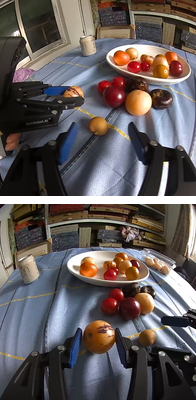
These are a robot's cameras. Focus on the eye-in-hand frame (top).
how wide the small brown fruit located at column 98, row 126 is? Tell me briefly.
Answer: I'd estimate 30 mm.
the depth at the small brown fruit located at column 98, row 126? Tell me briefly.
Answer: The camera is 132 mm from the small brown fruit located at column 98, row 126.
